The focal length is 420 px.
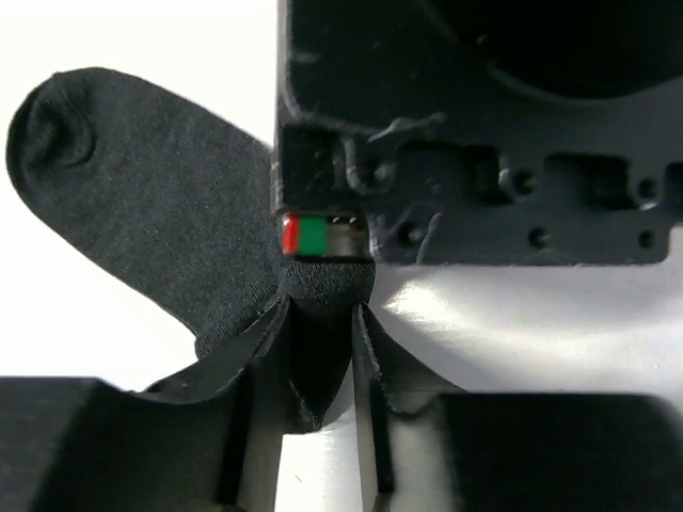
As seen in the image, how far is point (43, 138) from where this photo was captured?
0.210 m

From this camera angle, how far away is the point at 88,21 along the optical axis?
9.27 inches

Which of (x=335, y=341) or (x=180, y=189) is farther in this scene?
(x=180, y=189)

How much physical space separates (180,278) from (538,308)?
0.142 m

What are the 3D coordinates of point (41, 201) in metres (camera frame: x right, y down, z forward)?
(-0.153, -0.030, 0.212)

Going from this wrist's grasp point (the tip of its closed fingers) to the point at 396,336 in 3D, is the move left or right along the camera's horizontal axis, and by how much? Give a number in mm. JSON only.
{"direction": "right", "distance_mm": 26}

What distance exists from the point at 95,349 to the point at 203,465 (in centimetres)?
18.1

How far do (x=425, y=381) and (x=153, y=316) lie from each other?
0.155 m

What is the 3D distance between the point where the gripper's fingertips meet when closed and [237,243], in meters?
0.050

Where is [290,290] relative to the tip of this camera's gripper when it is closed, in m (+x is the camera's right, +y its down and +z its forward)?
(-0.012, -0.006, 0.000)

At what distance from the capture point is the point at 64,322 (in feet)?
0.709

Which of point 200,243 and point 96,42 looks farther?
point 96,42

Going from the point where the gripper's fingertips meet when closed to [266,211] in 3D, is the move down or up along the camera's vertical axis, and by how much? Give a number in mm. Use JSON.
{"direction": "up", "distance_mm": 37}

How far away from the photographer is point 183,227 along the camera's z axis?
0.185m

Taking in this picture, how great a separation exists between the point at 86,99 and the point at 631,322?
0.251 meters

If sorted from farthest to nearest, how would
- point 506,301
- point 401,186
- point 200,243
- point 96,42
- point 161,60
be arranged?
point 96,42 > point 161,60 > point 200,243 > point 506,301 > point 401,186

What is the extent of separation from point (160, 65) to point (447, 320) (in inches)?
7.38

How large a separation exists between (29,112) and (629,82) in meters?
0.259

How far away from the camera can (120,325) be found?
0.201m

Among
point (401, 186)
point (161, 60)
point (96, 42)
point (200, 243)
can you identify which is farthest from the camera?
point (96, 42)

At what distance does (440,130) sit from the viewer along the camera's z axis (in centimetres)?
4.9

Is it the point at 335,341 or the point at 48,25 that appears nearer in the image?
the point at 335,341

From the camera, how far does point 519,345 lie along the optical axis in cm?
13.5

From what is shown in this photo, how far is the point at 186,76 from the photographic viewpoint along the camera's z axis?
203 millimetres

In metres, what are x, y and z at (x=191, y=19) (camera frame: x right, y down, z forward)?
(-0.074, -0.119, 0.206)

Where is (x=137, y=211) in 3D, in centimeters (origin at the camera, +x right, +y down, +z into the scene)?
(-9.5, -2.2, 19.5)

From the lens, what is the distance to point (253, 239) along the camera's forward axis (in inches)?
6.72
